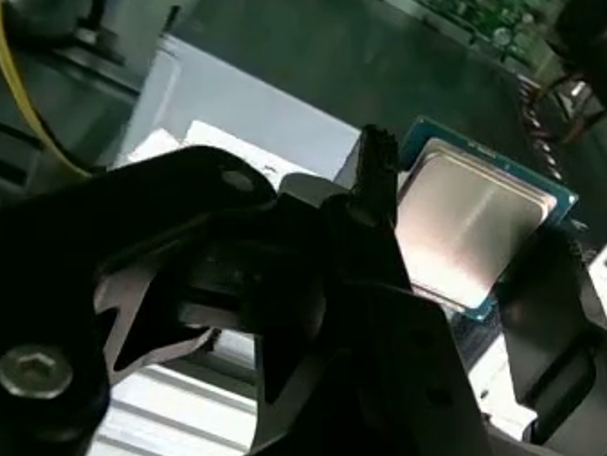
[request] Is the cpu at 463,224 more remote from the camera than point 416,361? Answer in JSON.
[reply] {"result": true}
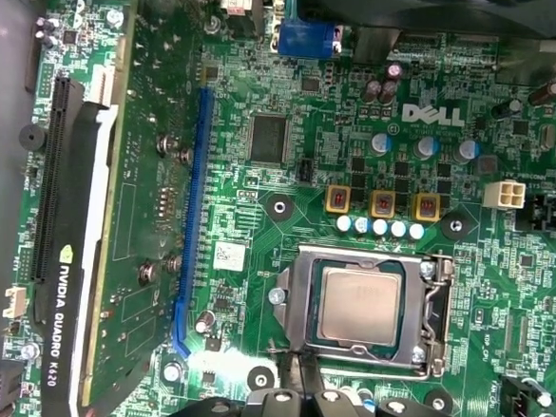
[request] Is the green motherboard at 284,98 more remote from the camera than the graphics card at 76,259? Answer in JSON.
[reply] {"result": true}
